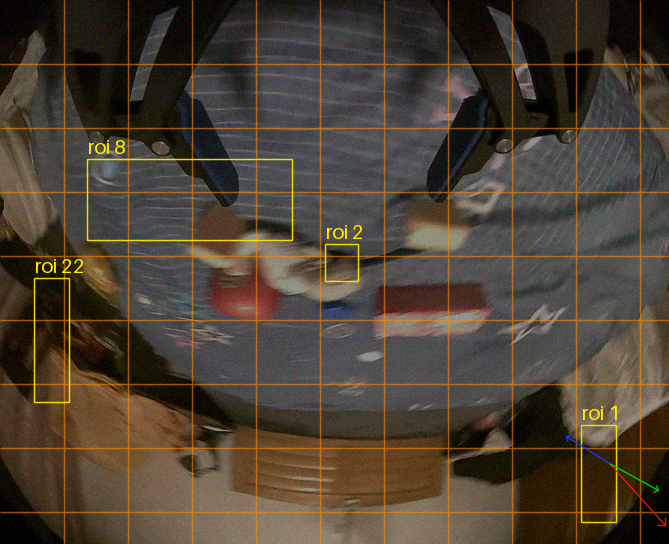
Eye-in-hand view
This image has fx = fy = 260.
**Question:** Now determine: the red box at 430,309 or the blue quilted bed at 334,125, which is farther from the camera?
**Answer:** red box

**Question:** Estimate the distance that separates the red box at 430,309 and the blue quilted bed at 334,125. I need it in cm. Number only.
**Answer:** 21.1

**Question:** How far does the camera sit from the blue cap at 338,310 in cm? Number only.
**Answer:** 31.2

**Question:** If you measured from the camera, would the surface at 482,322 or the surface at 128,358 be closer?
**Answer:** surface at 482,322

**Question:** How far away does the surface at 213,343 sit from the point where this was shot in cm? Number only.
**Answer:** 44.4

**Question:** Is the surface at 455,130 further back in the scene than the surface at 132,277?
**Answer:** no

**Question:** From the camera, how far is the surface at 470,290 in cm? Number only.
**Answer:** 27.0

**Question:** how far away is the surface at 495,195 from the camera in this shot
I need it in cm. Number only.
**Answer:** 18.7

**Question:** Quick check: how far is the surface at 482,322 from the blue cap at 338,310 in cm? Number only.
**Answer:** 18.1

